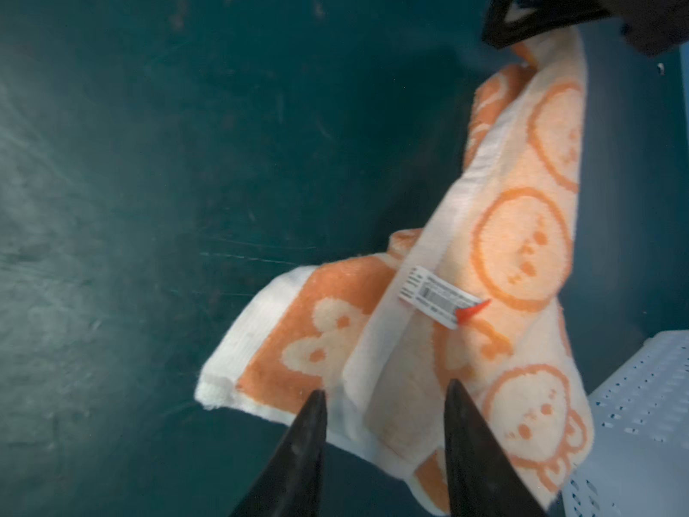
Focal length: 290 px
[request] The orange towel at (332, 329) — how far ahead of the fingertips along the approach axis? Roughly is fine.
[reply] ~3 centimetres
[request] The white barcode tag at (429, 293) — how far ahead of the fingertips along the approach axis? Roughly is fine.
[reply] ~3 centimetres
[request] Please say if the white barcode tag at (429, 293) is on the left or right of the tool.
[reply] right
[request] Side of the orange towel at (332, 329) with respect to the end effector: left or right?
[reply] left
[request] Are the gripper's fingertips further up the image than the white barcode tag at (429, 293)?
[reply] no
